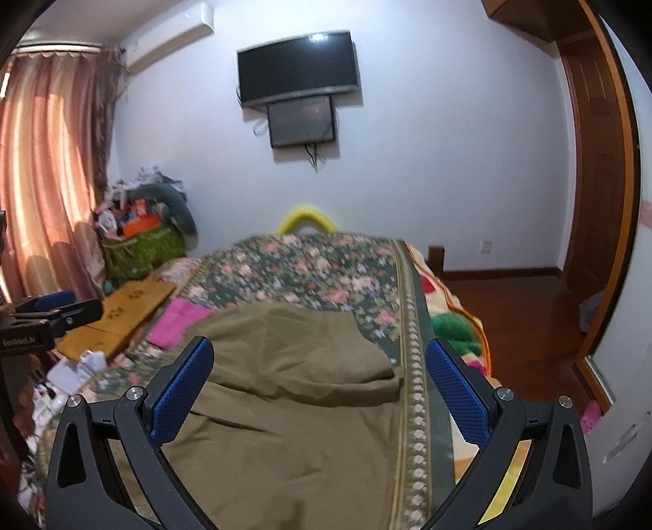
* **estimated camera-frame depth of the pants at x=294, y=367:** 0.359 metres
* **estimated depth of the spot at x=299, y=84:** 1.188 metres
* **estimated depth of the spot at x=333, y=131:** 1.303 metres
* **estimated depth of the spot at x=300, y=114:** 1.276 metres
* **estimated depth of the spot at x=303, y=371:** 0.343 metres
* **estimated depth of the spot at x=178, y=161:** 1.551 metres
